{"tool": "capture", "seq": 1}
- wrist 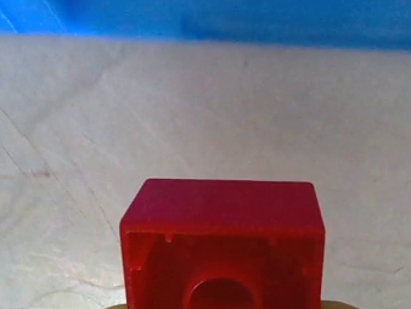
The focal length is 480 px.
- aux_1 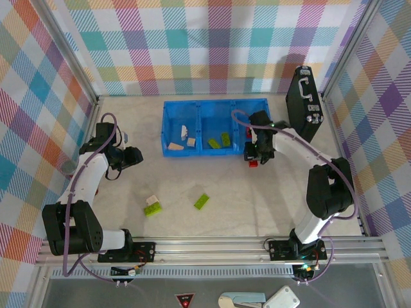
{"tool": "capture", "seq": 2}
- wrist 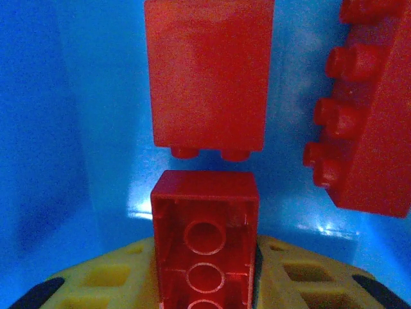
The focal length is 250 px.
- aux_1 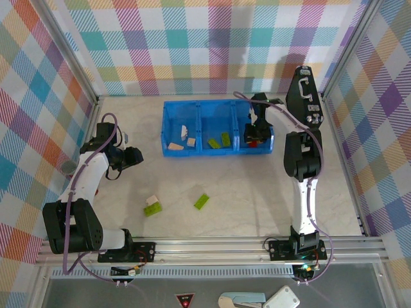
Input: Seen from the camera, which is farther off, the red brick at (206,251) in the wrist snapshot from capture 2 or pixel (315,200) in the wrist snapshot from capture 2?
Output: pixel (315,200) in the wrist snapshot from capture 2
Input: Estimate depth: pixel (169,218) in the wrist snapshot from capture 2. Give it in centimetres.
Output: 8.5 centimeters
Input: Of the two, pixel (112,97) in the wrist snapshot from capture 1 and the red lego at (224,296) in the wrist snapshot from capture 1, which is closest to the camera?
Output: the red lego at (224,296) in the wrist snapshot from capture 1
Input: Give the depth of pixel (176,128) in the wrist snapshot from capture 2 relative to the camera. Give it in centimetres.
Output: 7.1 centimeters
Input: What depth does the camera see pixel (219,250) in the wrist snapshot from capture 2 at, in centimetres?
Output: 8.3 centimeters
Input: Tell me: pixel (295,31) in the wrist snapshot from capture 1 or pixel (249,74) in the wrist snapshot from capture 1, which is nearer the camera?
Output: pixel (295,31) in the wrist snapshot from capture 1
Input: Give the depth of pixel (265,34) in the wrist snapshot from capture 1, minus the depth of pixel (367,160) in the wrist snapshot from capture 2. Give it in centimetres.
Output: 4.6 centimeters
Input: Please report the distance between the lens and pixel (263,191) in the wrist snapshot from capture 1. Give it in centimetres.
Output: 8.8 centimeters
